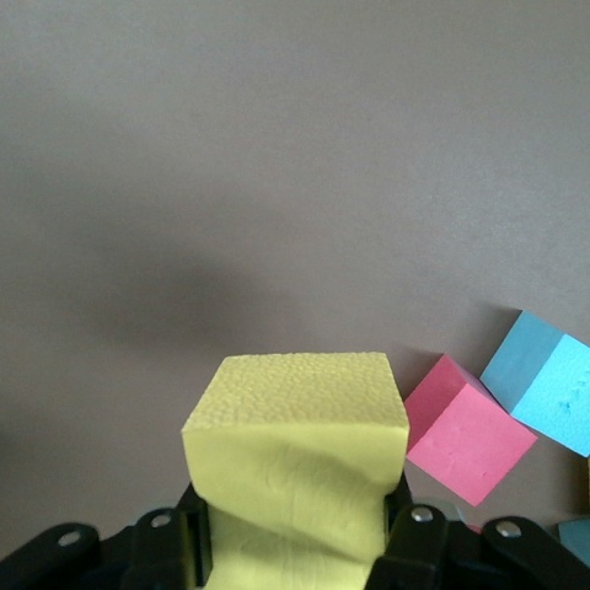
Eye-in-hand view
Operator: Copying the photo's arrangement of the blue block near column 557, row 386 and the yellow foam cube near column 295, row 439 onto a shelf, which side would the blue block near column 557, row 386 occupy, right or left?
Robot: right
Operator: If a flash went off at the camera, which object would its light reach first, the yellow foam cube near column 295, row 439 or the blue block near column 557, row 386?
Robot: the yellow foam cube
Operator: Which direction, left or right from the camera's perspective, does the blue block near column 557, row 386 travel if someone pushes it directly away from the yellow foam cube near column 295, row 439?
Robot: right
